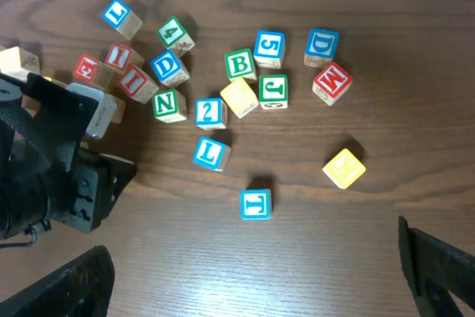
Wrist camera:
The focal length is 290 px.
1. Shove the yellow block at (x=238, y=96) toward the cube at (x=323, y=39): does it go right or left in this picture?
right
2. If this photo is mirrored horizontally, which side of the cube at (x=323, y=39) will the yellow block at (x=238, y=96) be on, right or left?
right
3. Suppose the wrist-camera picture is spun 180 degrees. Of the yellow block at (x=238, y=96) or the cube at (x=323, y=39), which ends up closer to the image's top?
the yellow block
